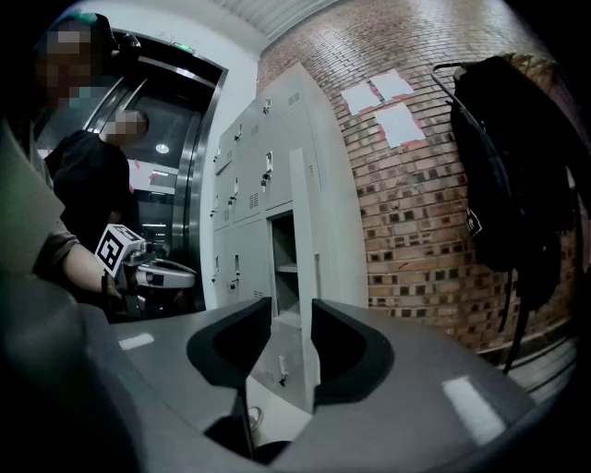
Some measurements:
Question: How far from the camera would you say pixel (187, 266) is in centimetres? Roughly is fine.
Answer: 87cm

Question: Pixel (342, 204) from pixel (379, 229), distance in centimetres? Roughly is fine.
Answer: 34cm

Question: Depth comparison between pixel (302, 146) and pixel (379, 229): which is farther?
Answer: pixel (379, 229)

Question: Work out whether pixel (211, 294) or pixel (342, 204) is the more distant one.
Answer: pixel (211, 294)

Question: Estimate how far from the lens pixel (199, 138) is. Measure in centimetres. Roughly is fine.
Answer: 95cm

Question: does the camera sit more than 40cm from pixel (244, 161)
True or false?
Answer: true

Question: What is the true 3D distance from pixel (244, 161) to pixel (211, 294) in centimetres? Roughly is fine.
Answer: 93cm

